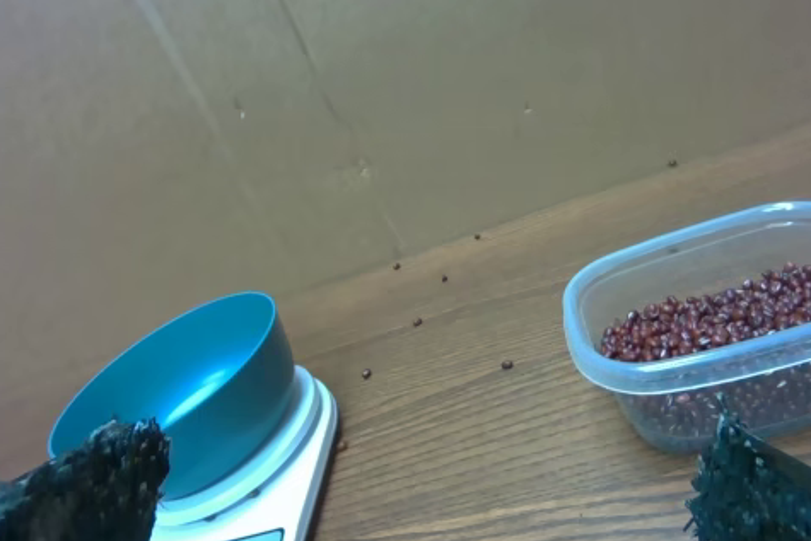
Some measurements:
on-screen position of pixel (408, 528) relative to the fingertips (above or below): below
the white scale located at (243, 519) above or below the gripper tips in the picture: below
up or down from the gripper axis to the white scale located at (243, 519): down
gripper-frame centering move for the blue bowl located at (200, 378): 20.0 cm left, then 21.7 cm down
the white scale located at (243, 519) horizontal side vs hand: left
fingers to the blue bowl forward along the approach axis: 30.1 cm
